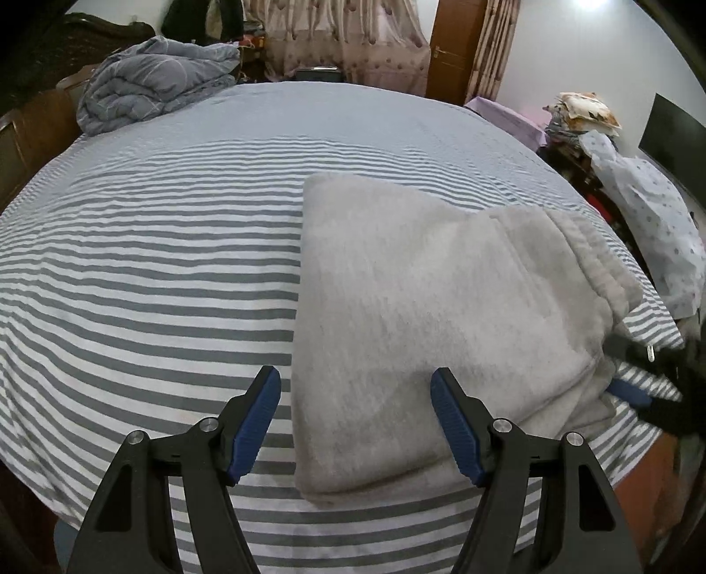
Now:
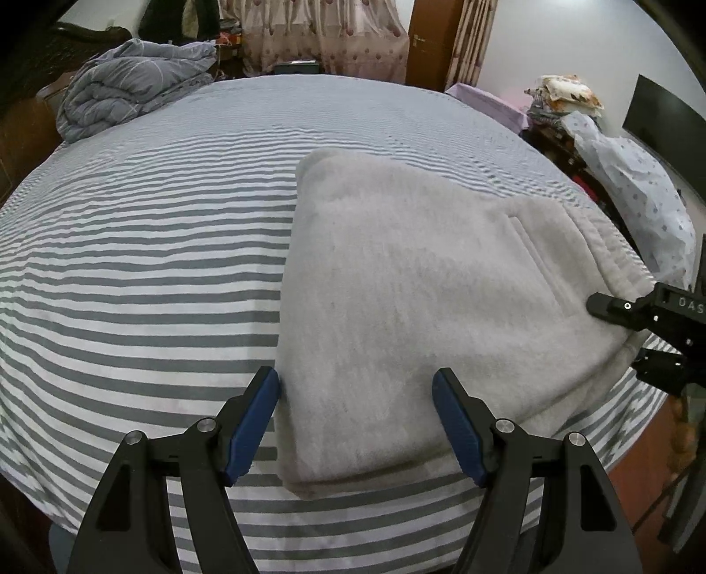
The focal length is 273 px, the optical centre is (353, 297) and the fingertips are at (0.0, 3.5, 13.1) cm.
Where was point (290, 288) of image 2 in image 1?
[302, 305]
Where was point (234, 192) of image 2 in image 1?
[261, 204]
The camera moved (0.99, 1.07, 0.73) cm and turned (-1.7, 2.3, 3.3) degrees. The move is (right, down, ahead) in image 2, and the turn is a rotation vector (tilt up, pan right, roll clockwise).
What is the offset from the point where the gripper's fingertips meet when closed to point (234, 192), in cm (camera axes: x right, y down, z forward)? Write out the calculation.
Same point in image 1: (261, 204)
Lens distortion: too large to triangulate
Depth ≈ 24.9 cm
Right of the camera ≈ -12.5 cm
Down from the camera ≈ -10.9 cm
Offset = (right, down, depth) − fingertips = (-12.5, -10.9, 24.9) − (0.0, 3.5, 13.1) = (-12.5, -14.4, 11.8) cm
Between the fingers? no
